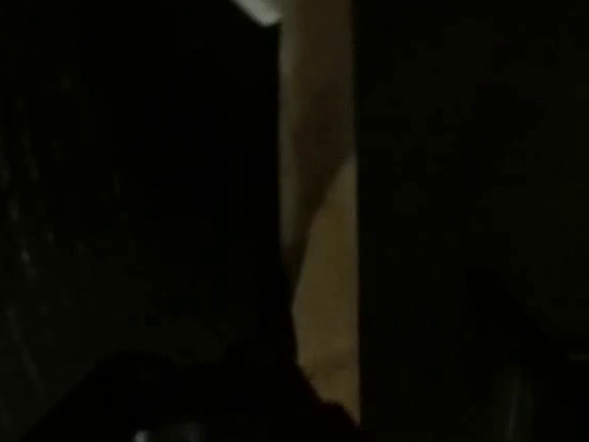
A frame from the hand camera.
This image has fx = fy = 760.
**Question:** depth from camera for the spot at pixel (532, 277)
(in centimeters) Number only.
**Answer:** 22.0

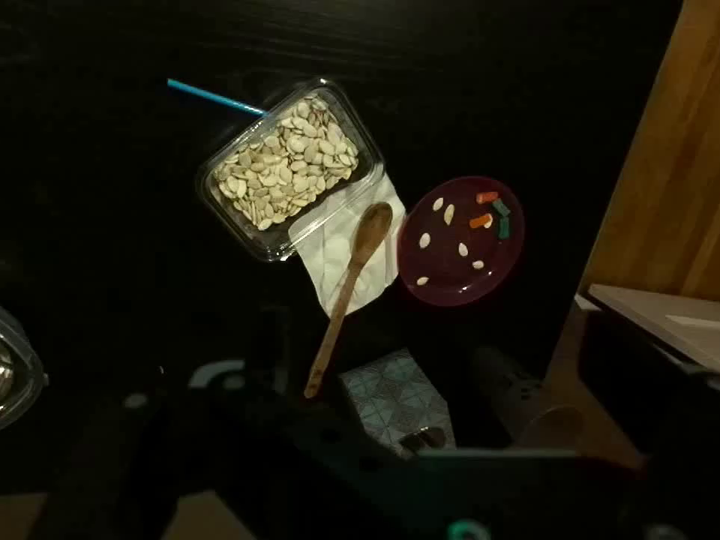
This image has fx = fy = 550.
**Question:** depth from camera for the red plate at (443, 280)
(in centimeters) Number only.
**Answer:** 79.2

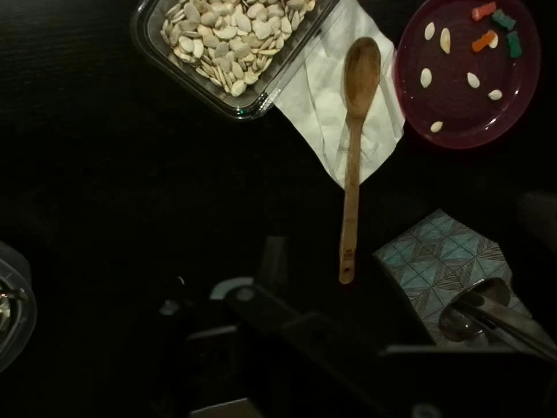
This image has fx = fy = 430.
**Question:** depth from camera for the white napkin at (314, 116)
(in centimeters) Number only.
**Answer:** 49.5

